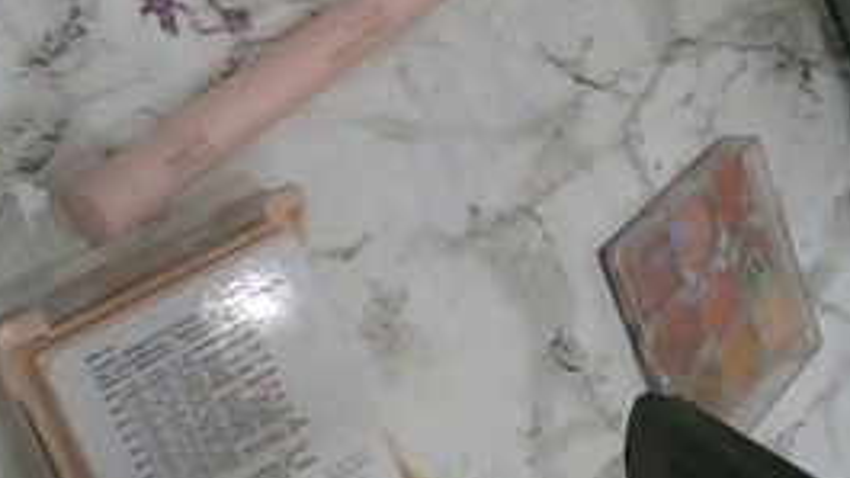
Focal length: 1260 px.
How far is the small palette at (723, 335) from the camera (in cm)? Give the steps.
True size ≈ 7.1 cm
Edges: (673, 183), (752, 420)
Size in pixels = √((752 − 673)² + (420 − 183)²) = 250 px
Distance = focal length × true size / size in pixels = 1260 × 7.1 / 250 = 35.8 cm
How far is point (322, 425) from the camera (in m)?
0.241
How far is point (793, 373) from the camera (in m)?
0.360
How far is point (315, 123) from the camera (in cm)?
26.3
